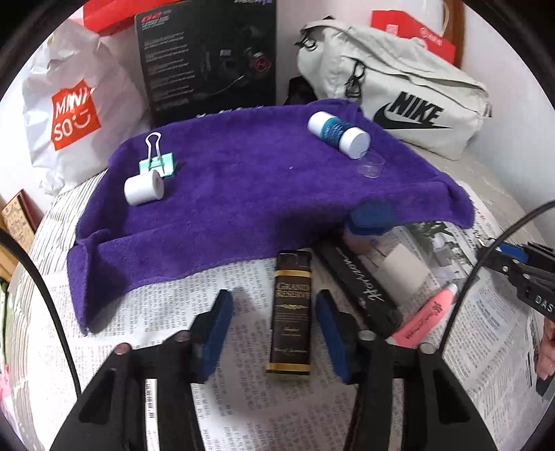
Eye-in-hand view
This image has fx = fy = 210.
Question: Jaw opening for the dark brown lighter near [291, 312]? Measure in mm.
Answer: About 22 millimetres

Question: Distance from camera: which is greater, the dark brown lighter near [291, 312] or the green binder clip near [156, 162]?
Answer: The green binder clip

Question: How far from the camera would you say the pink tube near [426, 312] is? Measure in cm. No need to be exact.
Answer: About 10 centimetres

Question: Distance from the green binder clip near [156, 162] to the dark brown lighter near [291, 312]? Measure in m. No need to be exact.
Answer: About 0.20 metres

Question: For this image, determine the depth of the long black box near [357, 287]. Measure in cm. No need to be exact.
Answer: About 12 centimetres

